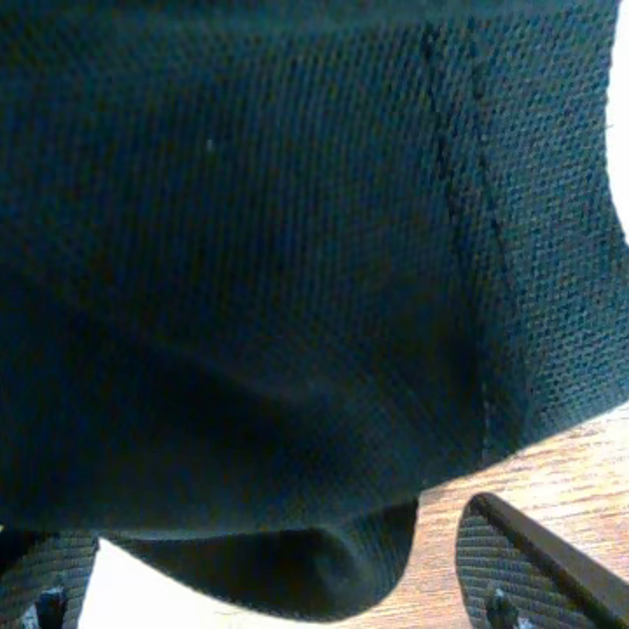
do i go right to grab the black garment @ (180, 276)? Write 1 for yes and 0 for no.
0
